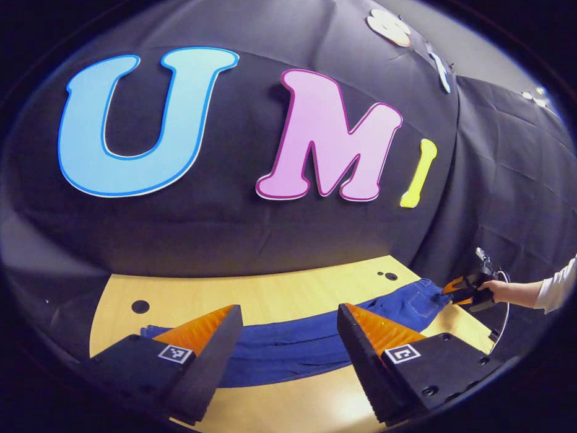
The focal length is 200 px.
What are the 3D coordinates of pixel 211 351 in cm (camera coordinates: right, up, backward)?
(-4.0, -7.9, -7.4)

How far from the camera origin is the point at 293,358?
21.1cm

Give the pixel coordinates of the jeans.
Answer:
(291,351)

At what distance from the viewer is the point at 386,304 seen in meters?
0.34

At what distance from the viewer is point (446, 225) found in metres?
0.53

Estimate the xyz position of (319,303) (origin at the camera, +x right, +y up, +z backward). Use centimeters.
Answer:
(5.8, -18.3, -33.3)

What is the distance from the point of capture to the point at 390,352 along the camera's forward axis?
61mm

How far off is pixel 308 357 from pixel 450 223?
0.66 metres

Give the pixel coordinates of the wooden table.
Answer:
(267, 288)

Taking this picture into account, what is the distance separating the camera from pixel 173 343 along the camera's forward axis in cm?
7.1

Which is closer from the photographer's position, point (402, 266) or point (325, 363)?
point (325, 363)

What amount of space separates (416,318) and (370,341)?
338 millimetres

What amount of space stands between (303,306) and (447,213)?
582mm

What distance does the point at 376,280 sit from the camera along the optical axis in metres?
0.42

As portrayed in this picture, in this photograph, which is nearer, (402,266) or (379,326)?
(379,326)

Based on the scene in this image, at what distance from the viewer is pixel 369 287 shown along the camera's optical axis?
1.280ft

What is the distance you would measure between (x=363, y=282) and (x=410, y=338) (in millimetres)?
364

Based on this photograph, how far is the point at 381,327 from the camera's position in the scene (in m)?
0.09

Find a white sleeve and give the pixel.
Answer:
[558, 288]
